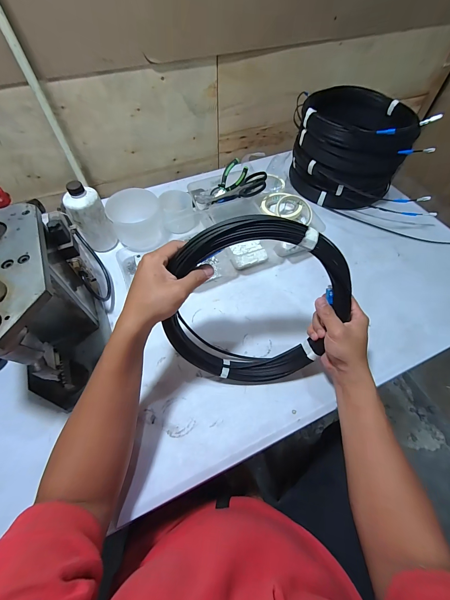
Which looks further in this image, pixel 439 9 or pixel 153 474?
pixel 439 9

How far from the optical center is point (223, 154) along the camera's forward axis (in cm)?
92.6

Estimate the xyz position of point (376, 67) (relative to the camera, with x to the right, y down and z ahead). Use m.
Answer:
(0.535, -0.824, 0.900)

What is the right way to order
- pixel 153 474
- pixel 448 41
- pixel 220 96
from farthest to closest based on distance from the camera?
pixel 448 41
pixel 220 96
pixel 153 474

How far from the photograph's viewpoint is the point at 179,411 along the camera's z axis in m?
0.44

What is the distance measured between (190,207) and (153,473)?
1.870 feet

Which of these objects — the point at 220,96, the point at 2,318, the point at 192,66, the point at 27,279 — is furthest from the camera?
the point at 220,96

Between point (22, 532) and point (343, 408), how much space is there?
0.41m

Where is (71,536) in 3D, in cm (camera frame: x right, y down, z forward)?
(-14.9, 23.0, 24.7)

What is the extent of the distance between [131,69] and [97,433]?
0.82m

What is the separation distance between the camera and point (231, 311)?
0.56m

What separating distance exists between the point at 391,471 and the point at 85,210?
0.68 m

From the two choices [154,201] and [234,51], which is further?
[234,51]

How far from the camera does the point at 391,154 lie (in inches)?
23.07

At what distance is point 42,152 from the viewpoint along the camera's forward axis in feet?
2.31

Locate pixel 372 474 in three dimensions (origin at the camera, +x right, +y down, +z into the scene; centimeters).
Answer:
(19.3, 22.8, 33.3)

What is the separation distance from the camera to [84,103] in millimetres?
656

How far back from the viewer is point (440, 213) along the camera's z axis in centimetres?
118.0

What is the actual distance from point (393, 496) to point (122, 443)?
1.122 feet

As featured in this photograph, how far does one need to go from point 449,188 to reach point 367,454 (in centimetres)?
131.0

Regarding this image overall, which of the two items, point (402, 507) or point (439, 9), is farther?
point (439, 9)

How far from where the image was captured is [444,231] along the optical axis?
0.67m

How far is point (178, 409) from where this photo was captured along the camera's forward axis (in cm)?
44.4
